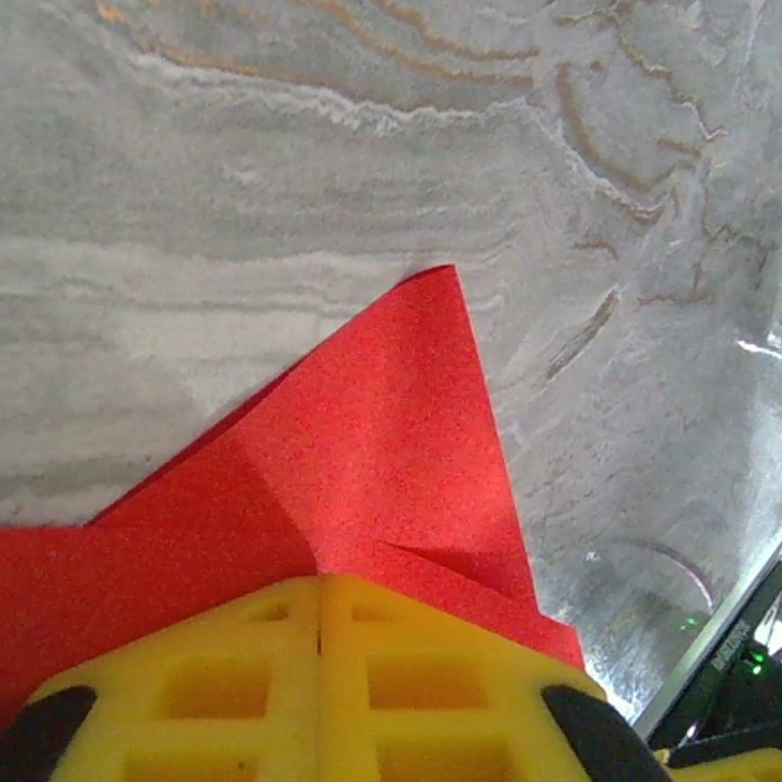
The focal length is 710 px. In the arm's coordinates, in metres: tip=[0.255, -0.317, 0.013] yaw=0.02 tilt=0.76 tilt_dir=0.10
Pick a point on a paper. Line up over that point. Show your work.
Paper: pixel (386, 442)
Spot straight below the gripper: (307, 612)
Gap right in the picture ≈ 0.011 m
Gap up in the picture ≈ 0.022 m
Picture right, in the arm's axes = (cos(yaw), sin(yaw)) = (cos(0.02), sin(0.02)) = (1.000, 0.020)
Picture up, in the arm's axes = (-sin(yaw), cos(yaw)) = (-0.020, 1.000)
Move = gap right × picture right + gap up × picture up = 0.011 × (1.000, 0.020) + 0.022 × (-0.020, 1.000) = (0.011, 0.022) m
Goal = tip + move = (0.255, -0.317) + (0.011, 0.022) = (0.266, -0.295) m
Distance to move = √(0.011² + 0.022²) = 0.025 m
Lined up before moving (within 0.02 m)? 0.025 ≥ 0.02, so no
